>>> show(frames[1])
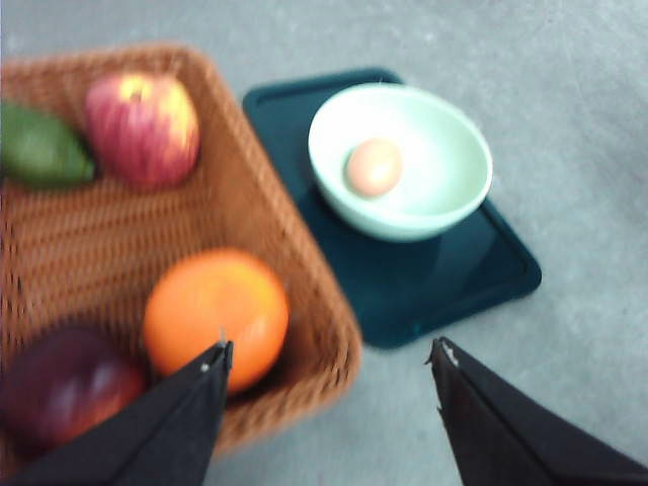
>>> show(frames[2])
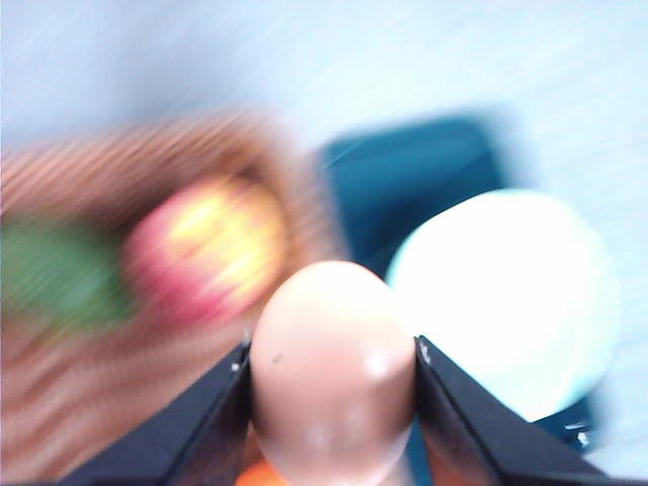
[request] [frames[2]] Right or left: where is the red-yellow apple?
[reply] left
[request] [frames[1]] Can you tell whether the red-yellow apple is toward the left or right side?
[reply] left
